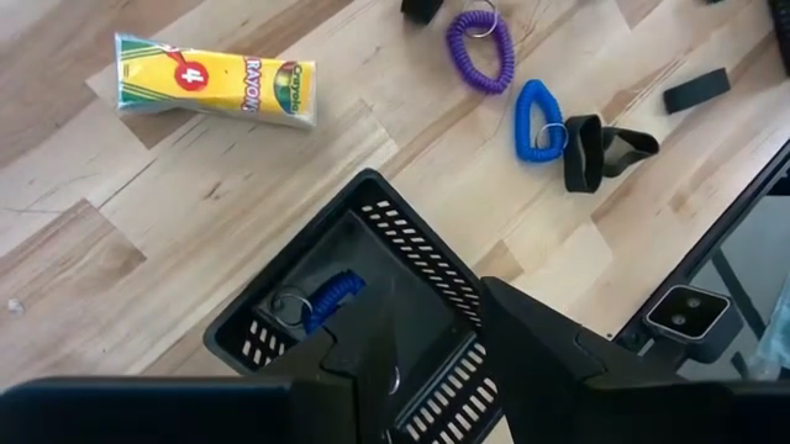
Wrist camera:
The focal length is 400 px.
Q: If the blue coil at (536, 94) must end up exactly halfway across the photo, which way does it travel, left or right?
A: left
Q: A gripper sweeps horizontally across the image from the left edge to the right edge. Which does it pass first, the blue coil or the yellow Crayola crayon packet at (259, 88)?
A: the yellow Crayola crayon packet
